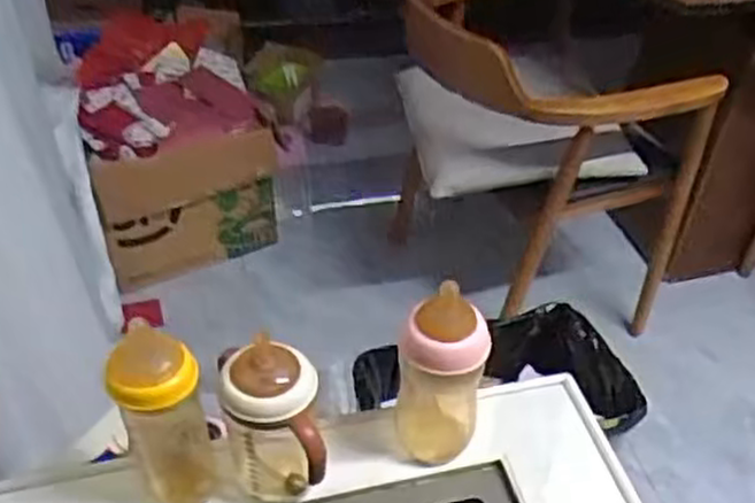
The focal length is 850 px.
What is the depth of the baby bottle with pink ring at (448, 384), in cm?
66.2
